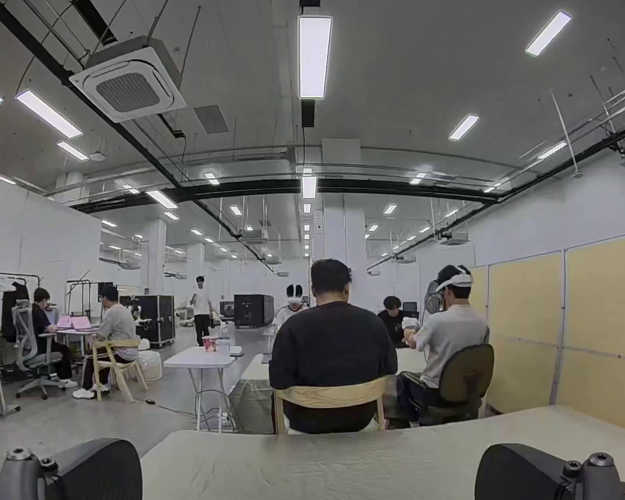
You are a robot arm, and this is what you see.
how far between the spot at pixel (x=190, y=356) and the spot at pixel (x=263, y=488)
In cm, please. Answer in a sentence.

distance from the spot at pixel (x=190, y=356) to the spot at pixel (x=263, y=488) is roughly 127.3 centimeters

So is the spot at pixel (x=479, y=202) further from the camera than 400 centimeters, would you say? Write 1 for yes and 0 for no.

1

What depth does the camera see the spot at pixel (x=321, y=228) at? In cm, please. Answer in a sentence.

From the viewpoint of this photo, the spot at pixel (x=321, y=228) is 707.1 centimeters away.

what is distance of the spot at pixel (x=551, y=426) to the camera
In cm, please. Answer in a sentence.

The spot at pixel (x=551, y=426) sits 86.6 centimeters from the camera.

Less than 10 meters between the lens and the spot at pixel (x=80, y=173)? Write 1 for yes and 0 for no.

1

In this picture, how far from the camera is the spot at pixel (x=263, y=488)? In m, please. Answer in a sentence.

The z-distance from the camera to the spot at pixel (x=263, y=488) is 0.690 meters.

